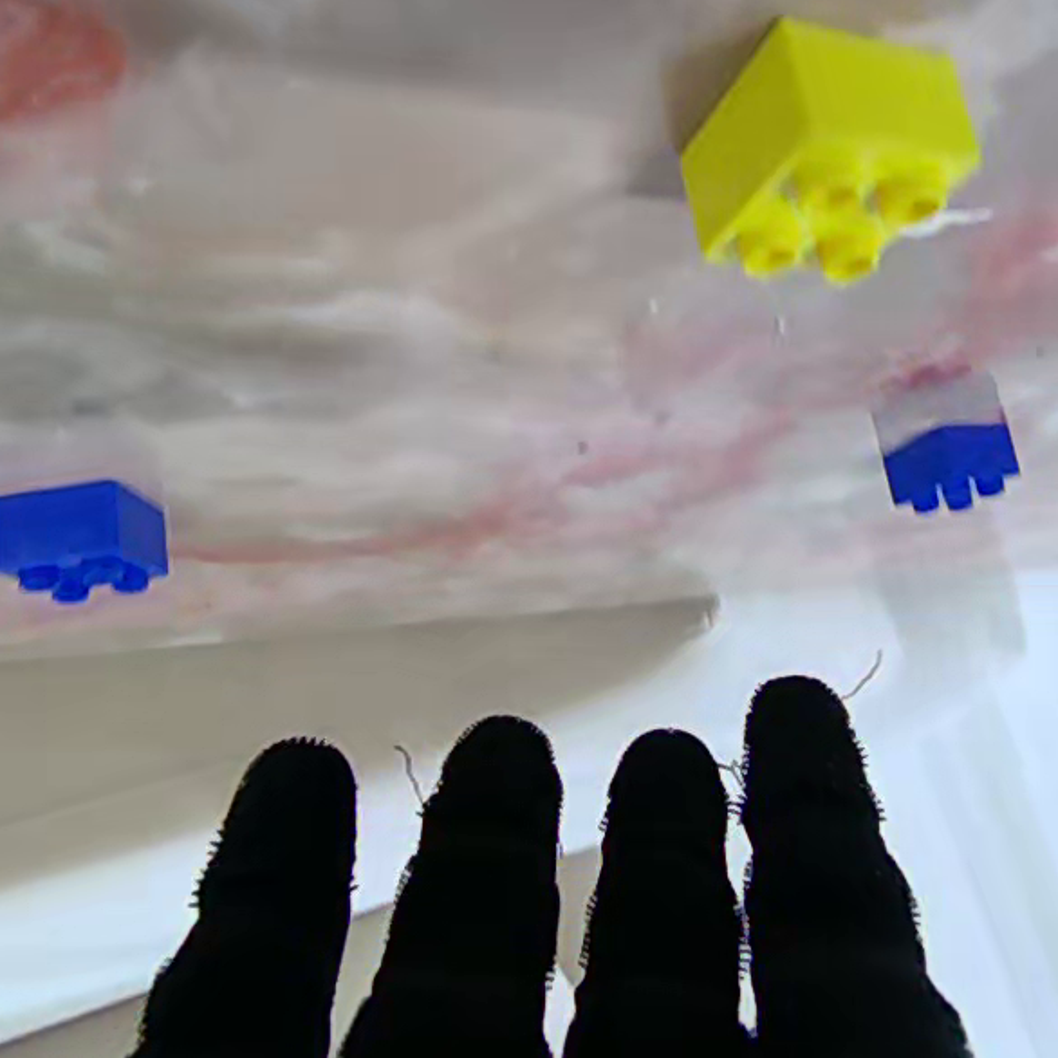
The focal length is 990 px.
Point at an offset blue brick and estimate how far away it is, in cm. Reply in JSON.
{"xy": [83, 531], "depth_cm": 24.6}
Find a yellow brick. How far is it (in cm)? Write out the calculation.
Position in the image: (831, 156)
Endpoints: (730, 89), (916, 223)
Span in pixels = sqrt((916 - 730)**2 + (223 - 89)**2) = 229 px
Physical span ~ 3.6 cm
Distance = focal length * physical span / span in pixels = 990 * 3.6 / 229 = 15.6 cm
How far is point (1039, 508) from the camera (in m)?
0.47
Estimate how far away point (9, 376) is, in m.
0.19
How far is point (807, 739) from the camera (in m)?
0.12
